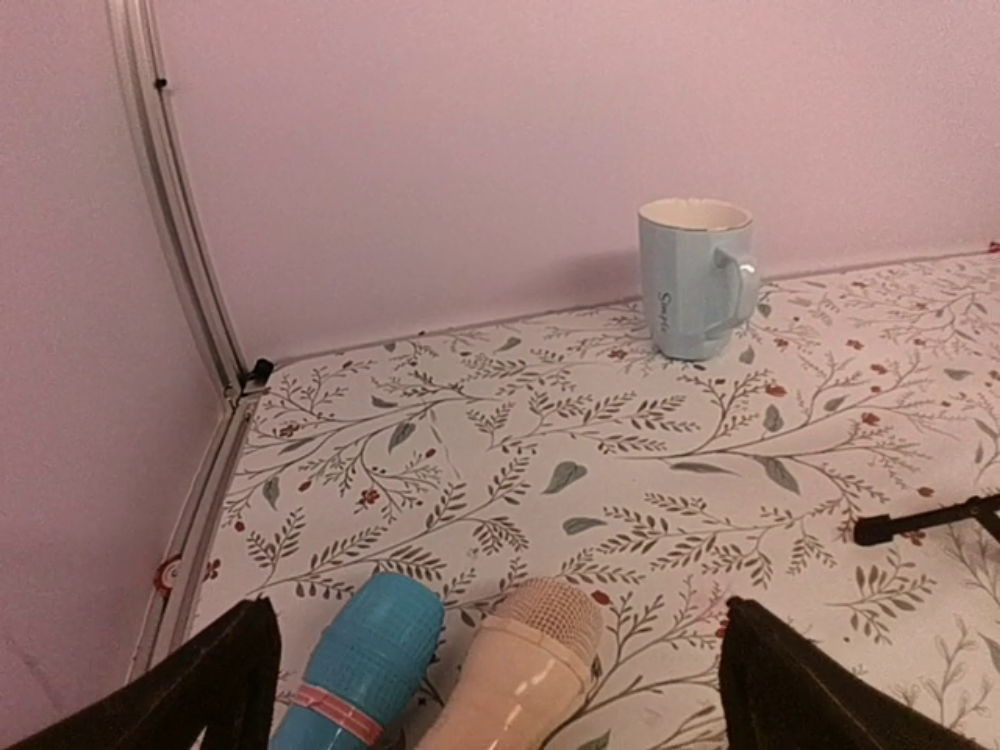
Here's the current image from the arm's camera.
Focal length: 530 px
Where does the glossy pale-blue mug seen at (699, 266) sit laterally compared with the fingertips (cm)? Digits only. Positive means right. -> 13.6
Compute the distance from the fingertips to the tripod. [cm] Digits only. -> 23.7
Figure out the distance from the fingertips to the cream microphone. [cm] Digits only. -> 8.9
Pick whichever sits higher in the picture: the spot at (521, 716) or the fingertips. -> the fingertips
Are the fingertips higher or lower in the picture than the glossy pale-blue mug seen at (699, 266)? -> lower
